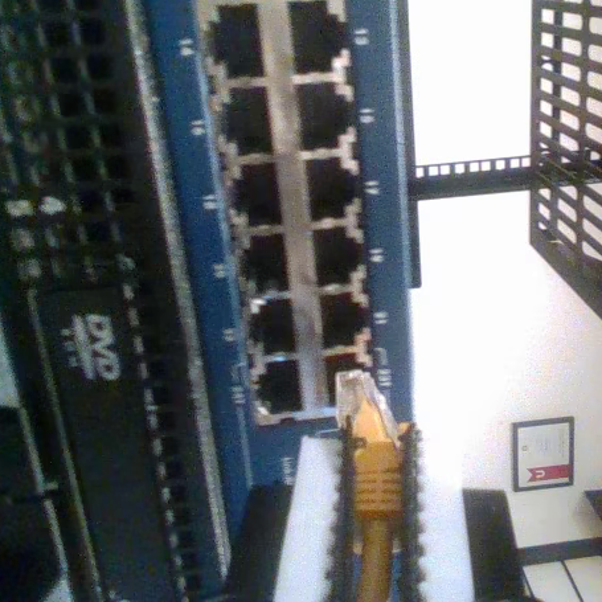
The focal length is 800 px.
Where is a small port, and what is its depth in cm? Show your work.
Position in the image: (316, 29)
Opposite edges: (315, 2), (322, 70)
Apparent span = √((322 - 315)² + (70 - 2)²) = 68 px
Actual span ≈ 1.2 cm
Distance from the camera = focal length × actual span / apparent span = 800 × 1.2 / 68 = 14.1 cm
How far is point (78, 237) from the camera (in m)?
0.143
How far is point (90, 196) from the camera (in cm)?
14.1
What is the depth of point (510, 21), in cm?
130.1
